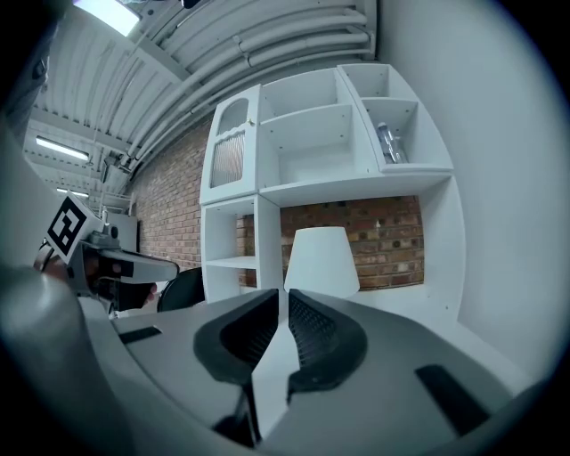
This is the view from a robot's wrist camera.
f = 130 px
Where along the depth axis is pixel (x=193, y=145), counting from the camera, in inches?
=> 44.3 in.
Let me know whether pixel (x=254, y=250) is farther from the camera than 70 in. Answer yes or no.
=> No.
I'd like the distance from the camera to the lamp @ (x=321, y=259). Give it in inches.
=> 12.0 in.
